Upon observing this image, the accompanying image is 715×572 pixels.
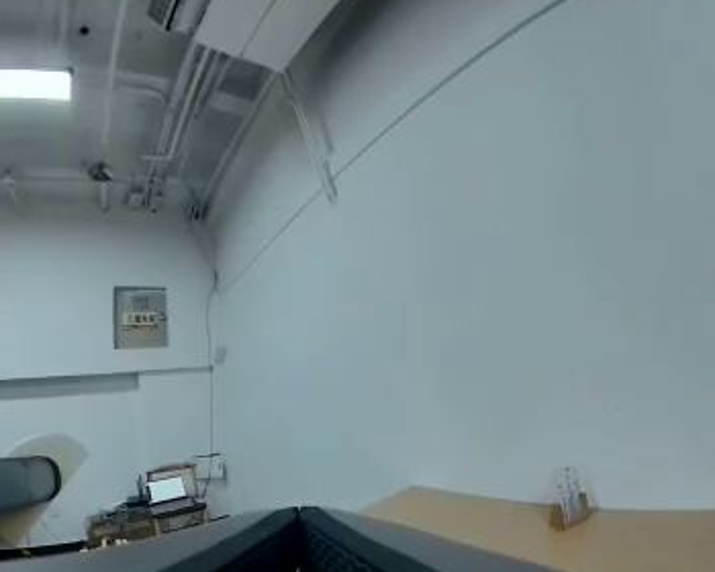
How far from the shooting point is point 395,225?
3.664 feet

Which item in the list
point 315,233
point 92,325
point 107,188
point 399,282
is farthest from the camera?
point 107,188

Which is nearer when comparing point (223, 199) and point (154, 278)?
point (154, 278)

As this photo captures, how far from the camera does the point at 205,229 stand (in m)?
2.522

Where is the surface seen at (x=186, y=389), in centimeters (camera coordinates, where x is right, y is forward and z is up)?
(-128.8, 201.7, -74.3)

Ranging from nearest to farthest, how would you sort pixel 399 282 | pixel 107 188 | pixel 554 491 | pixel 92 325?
1. pixel 554 491
2. pixel 399 282
3. pixel 92 325
4. pixel 107 188

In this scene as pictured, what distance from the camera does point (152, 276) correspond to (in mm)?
2104

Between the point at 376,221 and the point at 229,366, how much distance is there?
60.94 inches

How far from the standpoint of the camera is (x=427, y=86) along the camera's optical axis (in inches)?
41.88

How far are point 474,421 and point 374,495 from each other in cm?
52.8

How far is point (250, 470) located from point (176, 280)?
157.3 cm

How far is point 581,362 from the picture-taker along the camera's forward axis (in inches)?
25.64

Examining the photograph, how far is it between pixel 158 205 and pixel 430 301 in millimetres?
2353

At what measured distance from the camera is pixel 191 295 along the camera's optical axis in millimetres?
2260

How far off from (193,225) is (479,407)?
2.547 m

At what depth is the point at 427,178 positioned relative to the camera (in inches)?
40.78

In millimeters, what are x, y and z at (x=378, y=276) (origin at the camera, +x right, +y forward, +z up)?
(77, 1143, 34)

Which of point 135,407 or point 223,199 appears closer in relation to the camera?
point 135,407

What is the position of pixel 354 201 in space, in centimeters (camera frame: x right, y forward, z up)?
(-0.9, 128.3, 34.4)

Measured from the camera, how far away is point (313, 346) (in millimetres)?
1373

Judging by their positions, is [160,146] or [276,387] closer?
[276,387]

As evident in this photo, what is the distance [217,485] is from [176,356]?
1.057 metres

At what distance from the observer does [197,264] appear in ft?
7.807
